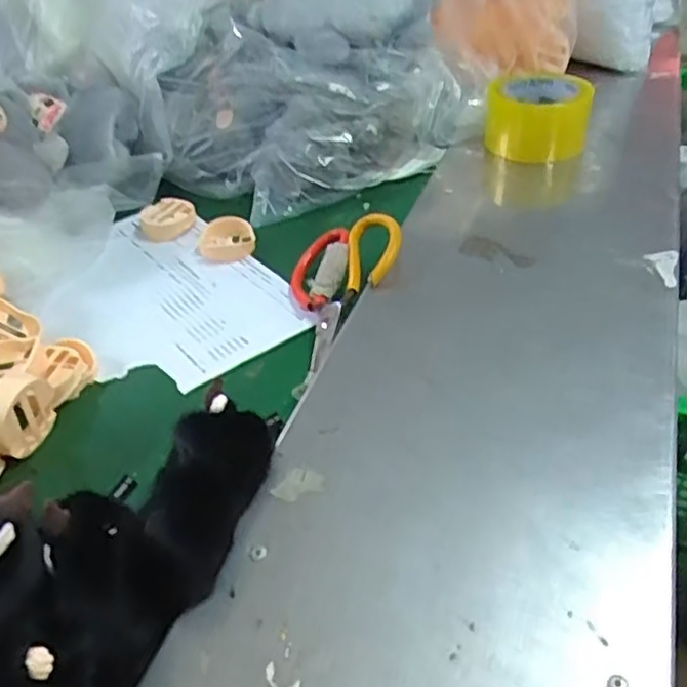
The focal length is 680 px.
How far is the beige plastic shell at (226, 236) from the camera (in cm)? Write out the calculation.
Edge pixels: (199, 240), (256, 240)
Actual size ≈ 5.7 cm
Apparent size = 256 − 199 = 57 px
Distance from the camera = focal length × actual size ÷ apparent size = 680 × 5.7 ÷ 57 = 68.0 cm
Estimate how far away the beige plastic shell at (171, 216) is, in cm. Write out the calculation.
Edge pixels: (138, 218), (196, 218)
Actual size ≈ 6.1 cm
Apparent size = 196 − 138 = 58 px
Distance from the camera = focal length × actual size ÷ apparent size = 680 × 6.1 ÷ 58 = 71.5 cm
